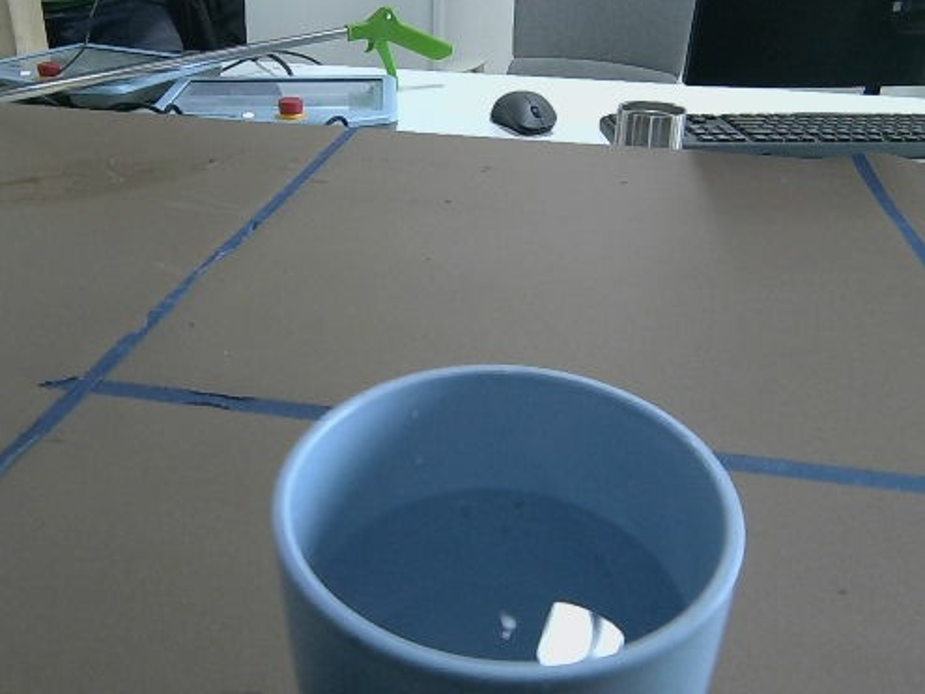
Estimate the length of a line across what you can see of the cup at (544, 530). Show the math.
Real size: about 7.6 cm
Edge pixels: (275, 530), (742, 530)
Size in pixels = 742 - 275 = 467 px
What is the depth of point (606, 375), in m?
0.379
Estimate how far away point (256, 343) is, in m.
0.398
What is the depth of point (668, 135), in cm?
71.1
